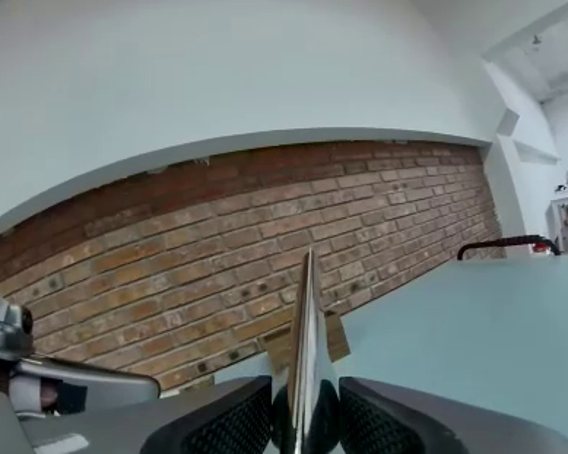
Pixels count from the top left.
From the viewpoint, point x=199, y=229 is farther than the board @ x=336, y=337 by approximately 8.7 in.
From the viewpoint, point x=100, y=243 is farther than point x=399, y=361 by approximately 9.0 in.
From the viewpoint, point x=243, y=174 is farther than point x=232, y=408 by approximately 27.5 in.
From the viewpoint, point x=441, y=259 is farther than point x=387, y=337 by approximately 19.3 in.
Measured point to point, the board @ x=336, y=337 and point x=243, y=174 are 23.3 in apart.
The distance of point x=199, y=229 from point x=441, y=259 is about 43.9 in.
